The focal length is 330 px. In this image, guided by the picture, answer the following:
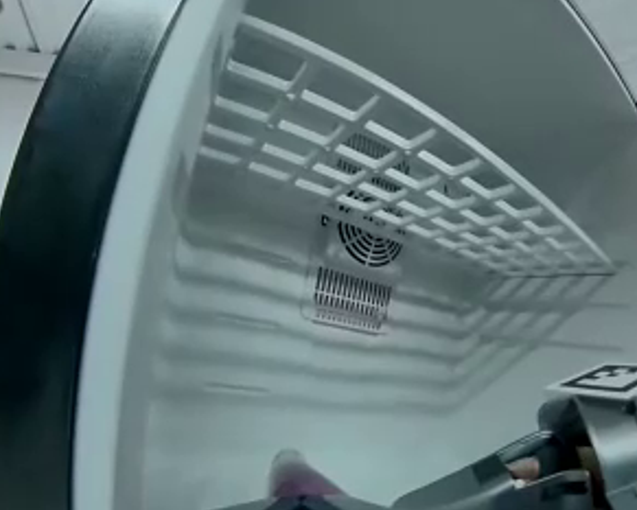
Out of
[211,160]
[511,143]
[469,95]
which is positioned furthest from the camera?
[511,143]

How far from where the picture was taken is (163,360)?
0.235m

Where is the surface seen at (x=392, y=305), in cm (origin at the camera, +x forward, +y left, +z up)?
(34.3, -7.9, -5.1)

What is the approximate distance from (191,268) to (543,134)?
37.2 centimetres

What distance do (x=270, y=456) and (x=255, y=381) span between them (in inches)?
2.94

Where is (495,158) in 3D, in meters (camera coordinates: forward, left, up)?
(0.175, -0.096, 0.055)

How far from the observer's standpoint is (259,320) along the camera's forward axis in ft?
0.911

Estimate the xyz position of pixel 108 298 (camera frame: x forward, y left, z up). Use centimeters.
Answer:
(5.4, 3.9, -0.7)

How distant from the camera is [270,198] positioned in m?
0.283

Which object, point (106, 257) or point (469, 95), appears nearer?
point (106, 257)

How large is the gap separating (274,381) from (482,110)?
331mm

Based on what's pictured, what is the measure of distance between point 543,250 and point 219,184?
283 mm

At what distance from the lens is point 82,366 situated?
5.0cm

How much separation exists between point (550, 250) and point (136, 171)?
0.318 meters

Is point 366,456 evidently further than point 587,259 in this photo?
Yes

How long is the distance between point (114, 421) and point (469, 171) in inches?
8.09

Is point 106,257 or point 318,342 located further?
point 318,342

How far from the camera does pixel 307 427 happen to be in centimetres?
28.4

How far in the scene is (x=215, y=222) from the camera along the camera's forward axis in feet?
0.881

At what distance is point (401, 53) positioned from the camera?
272mm

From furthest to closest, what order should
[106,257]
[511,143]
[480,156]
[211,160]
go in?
[511,143]
[211,160]
[480,156]
[106,257]

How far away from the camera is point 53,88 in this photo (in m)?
0.054

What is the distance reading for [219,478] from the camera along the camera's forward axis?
9.32 inches
